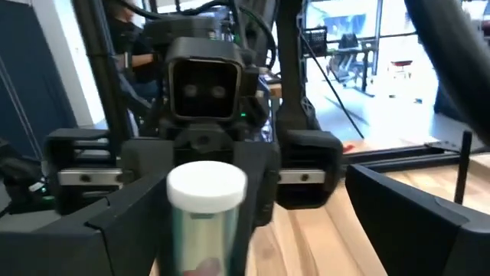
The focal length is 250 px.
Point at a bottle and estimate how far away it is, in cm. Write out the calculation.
Pixel: (207, 183)
Edge pixels: (173, 218), (237, 218)
Size in pixels = 237 − 173 = 64 px
Actual size ≈ 2.1 cm
Distance from the camera = focal length × actual size ÷ size in pixels = 250 × 2.1 ÷ 64 = 8.2 cm
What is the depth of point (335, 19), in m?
4.319
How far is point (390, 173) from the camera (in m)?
0.537
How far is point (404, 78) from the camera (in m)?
4.330
